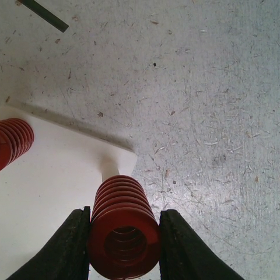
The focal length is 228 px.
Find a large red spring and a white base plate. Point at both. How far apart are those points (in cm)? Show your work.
Large red spring: at (123, 218), depth ≈ 8.6 cm
White base plate: at (46, 192), depth ≈ 19.6 cm
Offset across the image ≈ 6.9 cm
Depth offset = 19.6 - 8.6 = 11.0 cm
Straight-line distance = sqrt(offset across the image^2 + depth offset^2) = sqrt(6.9^2 + 11.0^2) = 13.0 cm
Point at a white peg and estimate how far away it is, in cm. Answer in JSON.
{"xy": [109, 167], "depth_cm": 18.7}
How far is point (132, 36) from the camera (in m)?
0.193
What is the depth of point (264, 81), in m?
0.211
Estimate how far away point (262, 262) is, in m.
0.244
